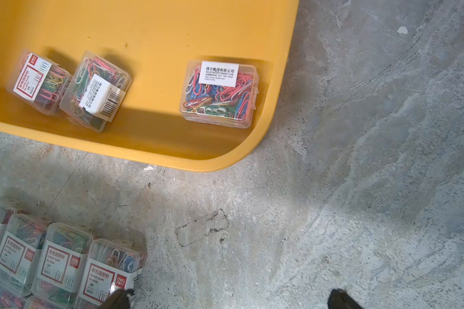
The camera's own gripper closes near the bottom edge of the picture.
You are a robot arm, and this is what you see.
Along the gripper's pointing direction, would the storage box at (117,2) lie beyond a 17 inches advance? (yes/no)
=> No.
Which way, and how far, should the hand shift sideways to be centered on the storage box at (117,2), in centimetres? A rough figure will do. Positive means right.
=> -13
